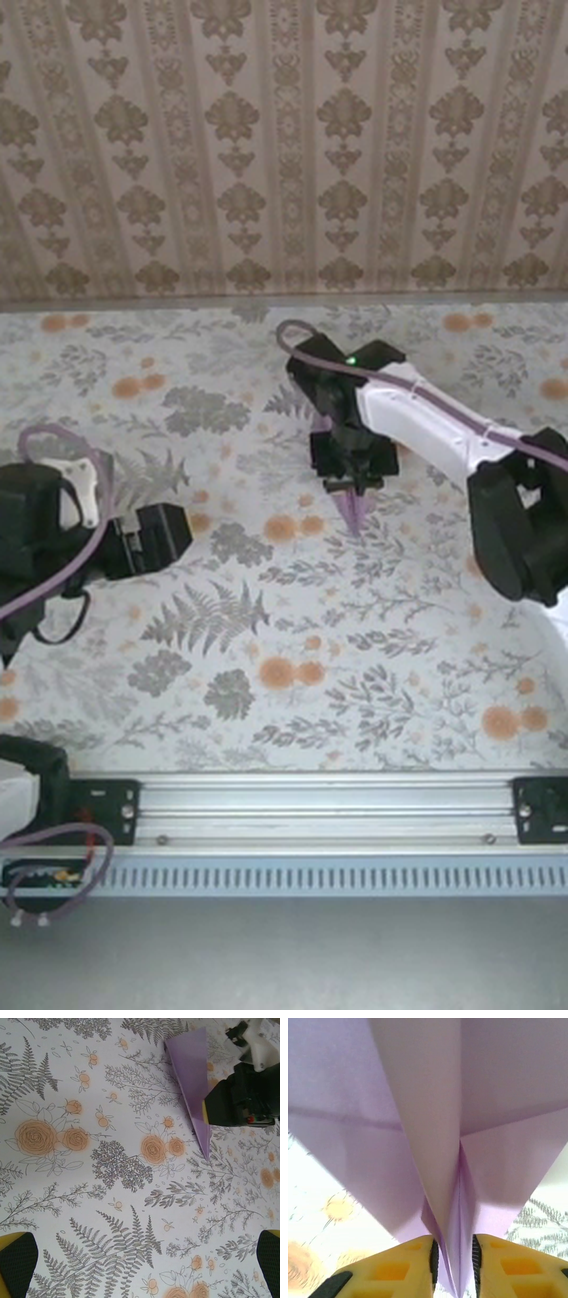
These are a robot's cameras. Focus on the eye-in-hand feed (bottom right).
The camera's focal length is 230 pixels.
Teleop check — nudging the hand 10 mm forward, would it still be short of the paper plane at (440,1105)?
Yes
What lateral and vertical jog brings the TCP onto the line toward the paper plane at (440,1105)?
Left by 6 mm, up by 52 mm
